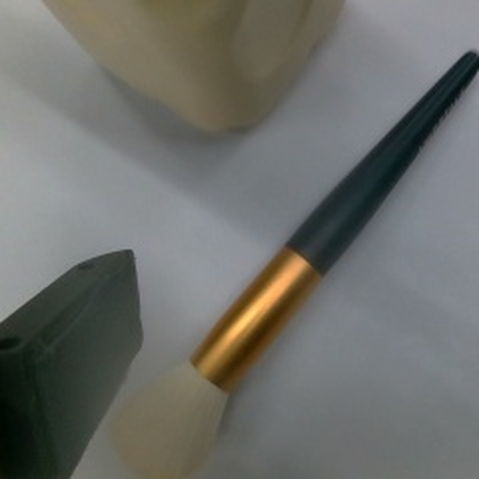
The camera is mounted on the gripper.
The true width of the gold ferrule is 0.017 m.
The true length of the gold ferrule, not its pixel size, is 0.045 m.
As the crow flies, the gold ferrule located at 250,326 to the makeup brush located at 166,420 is 0.035 m.
